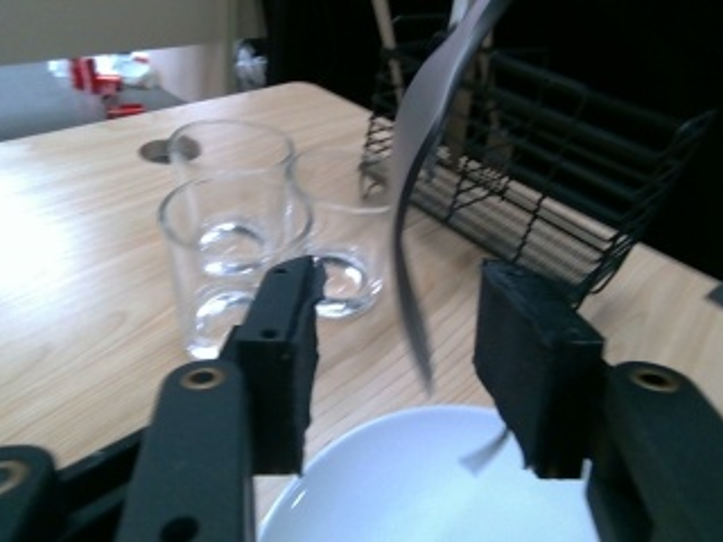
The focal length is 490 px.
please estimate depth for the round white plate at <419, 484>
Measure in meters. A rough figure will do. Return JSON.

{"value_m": 0.23}

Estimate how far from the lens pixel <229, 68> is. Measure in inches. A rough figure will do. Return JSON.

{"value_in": 75}

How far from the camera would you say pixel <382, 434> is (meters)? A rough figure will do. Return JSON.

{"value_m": 0.23}

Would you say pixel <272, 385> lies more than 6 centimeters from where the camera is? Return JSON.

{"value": true}

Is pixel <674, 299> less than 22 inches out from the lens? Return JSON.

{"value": true}

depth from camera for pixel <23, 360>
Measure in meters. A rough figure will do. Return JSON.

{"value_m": 0.25}

